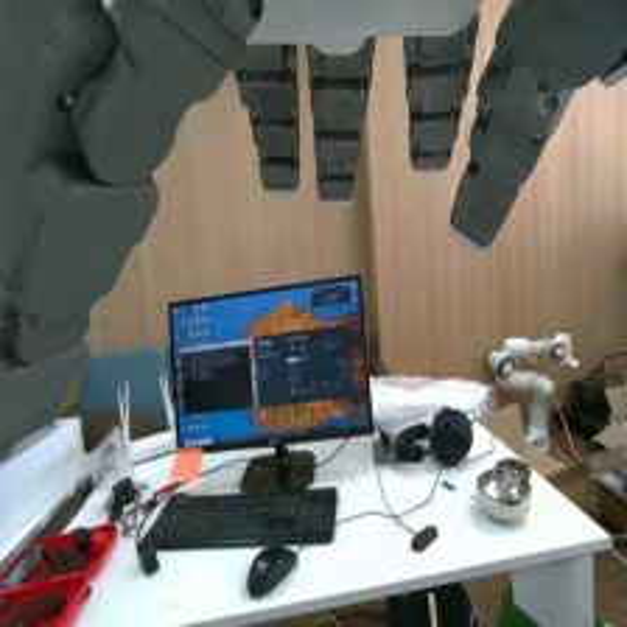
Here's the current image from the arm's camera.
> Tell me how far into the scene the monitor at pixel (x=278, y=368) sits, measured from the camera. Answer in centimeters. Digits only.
105.6
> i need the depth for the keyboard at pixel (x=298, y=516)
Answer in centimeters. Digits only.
88.2
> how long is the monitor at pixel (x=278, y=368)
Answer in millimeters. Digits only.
531
